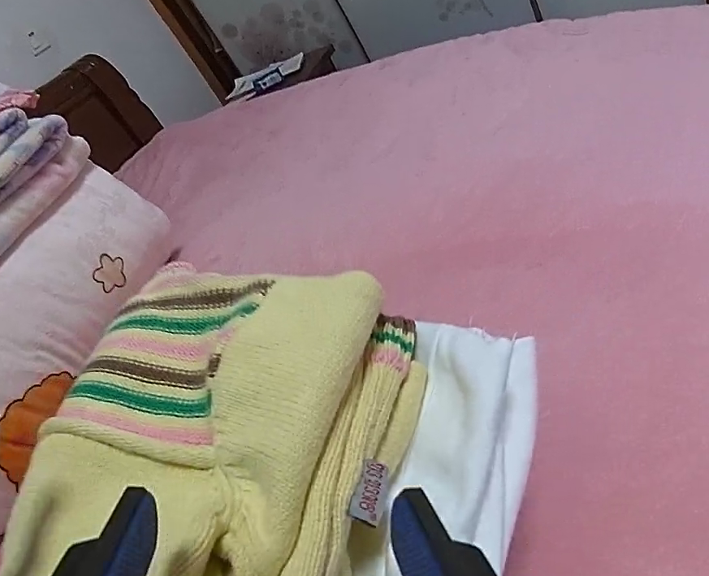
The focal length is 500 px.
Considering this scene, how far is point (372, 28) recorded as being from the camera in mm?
1781

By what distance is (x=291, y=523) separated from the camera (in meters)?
0.140

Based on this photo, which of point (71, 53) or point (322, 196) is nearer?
point (322, 196)

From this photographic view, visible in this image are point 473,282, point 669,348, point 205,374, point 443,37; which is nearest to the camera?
point 205,374

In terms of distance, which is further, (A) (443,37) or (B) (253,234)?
(A) (443,37)

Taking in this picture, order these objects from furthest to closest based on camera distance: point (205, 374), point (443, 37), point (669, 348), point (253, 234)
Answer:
point (443, 37) > point (253, 234) > point (669, 348) > point (205, 374)

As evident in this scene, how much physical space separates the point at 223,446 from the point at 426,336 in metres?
0.100

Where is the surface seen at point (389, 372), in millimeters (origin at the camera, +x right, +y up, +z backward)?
(13, -32, -187)

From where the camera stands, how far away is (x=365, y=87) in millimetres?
1109

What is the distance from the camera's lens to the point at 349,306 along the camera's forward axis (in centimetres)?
19.2

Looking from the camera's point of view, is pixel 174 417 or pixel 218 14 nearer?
pixel 174 417

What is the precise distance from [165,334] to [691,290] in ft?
1.439

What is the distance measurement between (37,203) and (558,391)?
687 mm

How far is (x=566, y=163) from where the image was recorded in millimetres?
600

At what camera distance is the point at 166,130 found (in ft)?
5.131

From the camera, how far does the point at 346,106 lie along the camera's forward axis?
106.7 cm

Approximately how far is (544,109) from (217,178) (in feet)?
2.270

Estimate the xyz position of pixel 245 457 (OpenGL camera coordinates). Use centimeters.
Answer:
(-3.5, -5.5, -15.3)

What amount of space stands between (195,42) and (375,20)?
79.2 centimetres

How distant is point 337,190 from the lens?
2.569 ft

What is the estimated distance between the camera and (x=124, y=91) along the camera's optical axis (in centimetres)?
144.5

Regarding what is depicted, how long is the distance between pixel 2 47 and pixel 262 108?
90.9 cm

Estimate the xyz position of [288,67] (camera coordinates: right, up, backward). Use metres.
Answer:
(-0.208, 0.805, -1.677)
